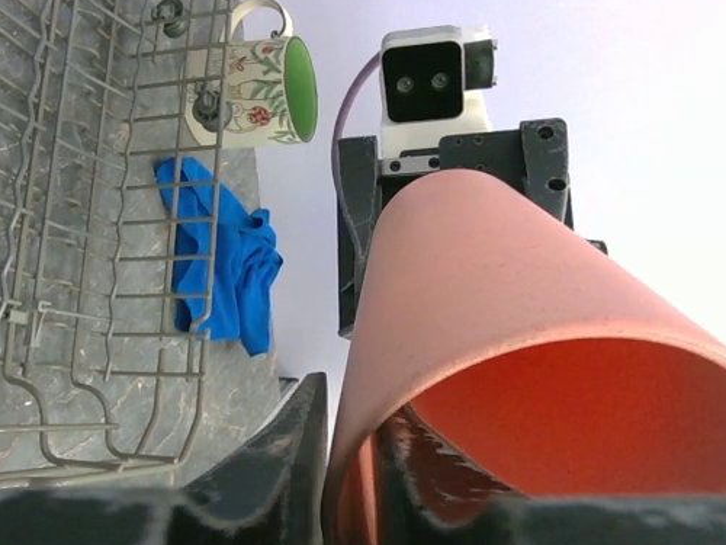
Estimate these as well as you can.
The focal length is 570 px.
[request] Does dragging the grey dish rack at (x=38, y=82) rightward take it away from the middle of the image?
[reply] no
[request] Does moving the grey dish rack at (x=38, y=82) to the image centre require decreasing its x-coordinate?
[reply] no
